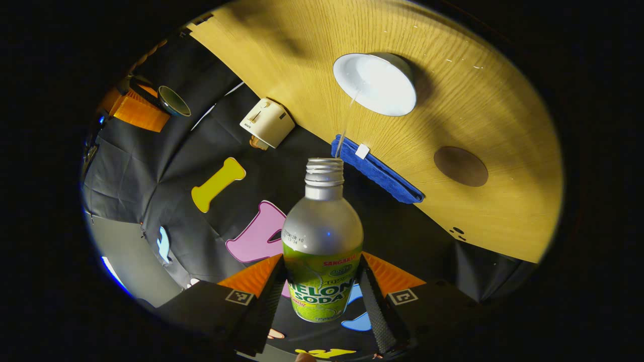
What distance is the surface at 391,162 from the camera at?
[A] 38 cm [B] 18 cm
[A] 38 cm
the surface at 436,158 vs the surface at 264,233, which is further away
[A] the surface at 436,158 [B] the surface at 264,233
[B] the surface at 264,233
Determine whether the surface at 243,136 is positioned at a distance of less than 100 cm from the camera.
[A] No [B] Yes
[B] Yes
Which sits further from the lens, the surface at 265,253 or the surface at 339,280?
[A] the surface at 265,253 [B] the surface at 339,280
[A] the surface at 265,253
